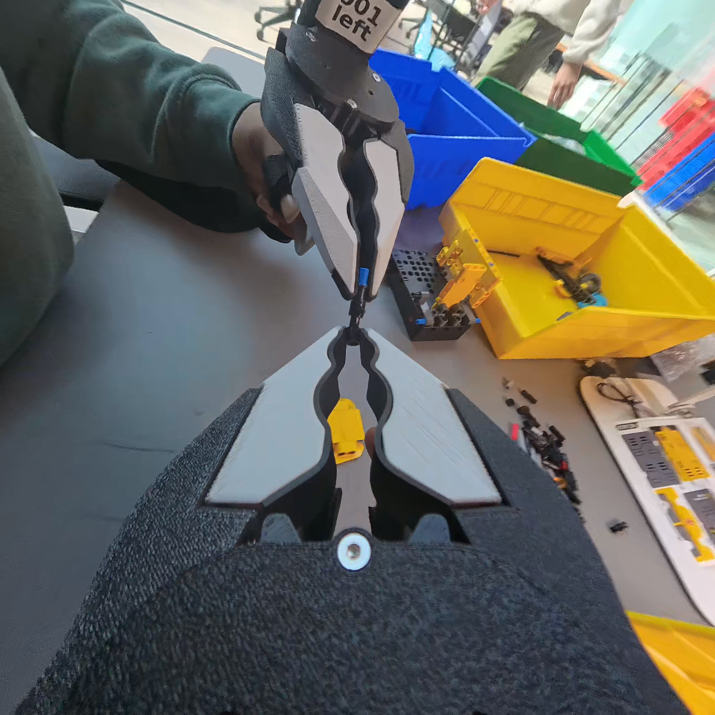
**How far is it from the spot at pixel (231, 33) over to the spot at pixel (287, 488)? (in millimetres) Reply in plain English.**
About 3426 millimeters.

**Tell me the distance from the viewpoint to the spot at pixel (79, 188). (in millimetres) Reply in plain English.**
About 329 millimeters.

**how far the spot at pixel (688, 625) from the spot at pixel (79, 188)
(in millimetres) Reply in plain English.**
Around 585 millimeters.

